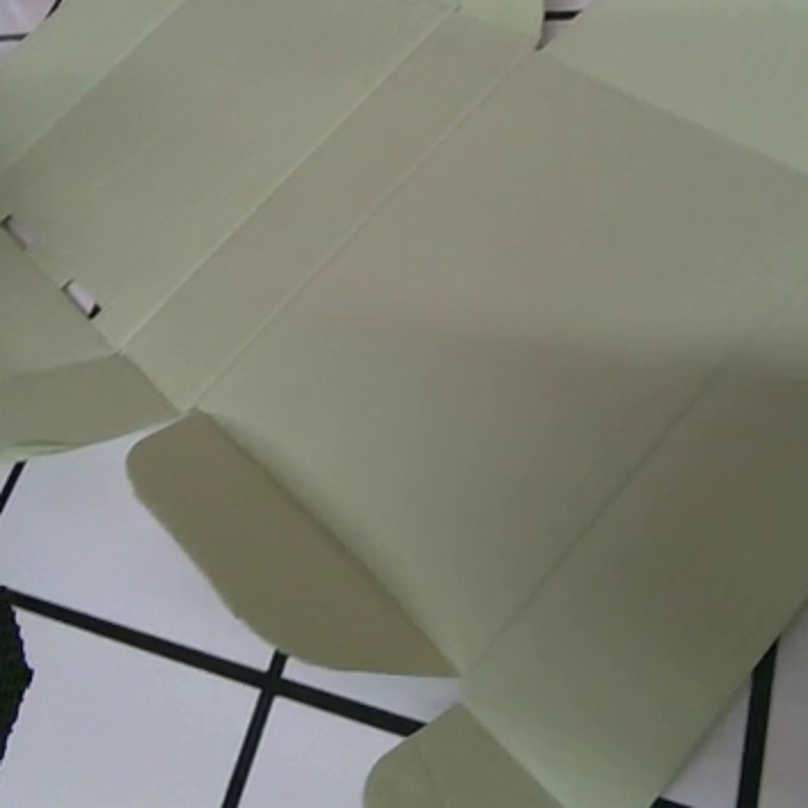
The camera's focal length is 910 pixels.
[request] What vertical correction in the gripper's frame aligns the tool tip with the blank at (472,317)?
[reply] In the gripper's frame, the vertical correction needed to align with the blank at (472,317) is 0.034 m down.
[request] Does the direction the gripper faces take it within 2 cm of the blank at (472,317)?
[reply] no
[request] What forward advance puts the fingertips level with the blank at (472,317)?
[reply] Counting only the direction the gripper points, the blank at (472,317) is ahead of the jaw tips by 0.136 m.
